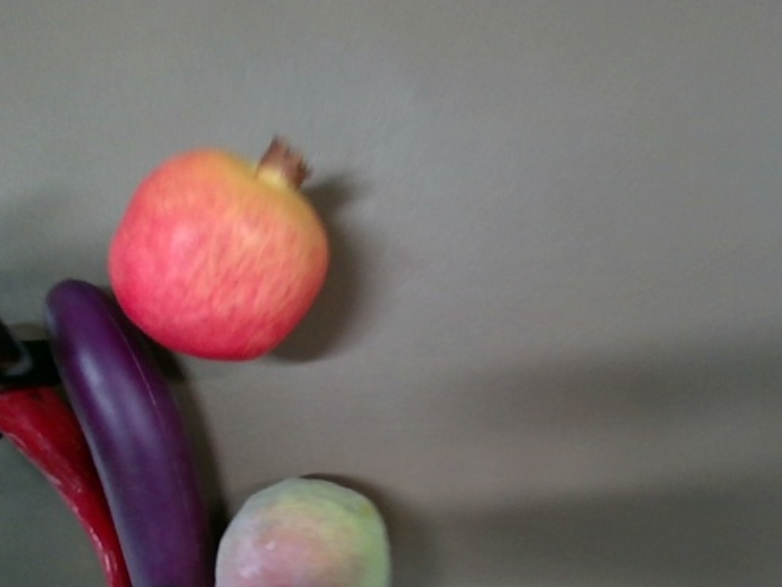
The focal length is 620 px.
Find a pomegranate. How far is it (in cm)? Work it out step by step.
Location: (218, 262)
Edges: (108, 269), (326, 240)
Size in pixels = sqrt((326 - 108)^2 + (269 - 240)^2) = 220 px
Actual size: about 7.8 cm
Depth = focal length * actual size / size in pixels = 620 * 7.8 / 220 = 22.0 cm
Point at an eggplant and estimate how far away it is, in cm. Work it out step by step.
Location: (111, 379)
Edges: (118, 528), (203, 501)
Size in pixels = sqrt((203 - 118)^2 + (528 - 501)^2) = 89 px
Actual size: about 3.6 cm
Depth = focal length * actual size / size in pixels = 620 * 3.6 / 89 = 25.1 cm
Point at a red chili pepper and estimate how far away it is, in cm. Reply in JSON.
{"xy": [34, 419], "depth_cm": 26.2}
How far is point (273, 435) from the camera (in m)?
0.287
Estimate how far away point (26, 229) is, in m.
0.291
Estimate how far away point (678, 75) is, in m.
0.238
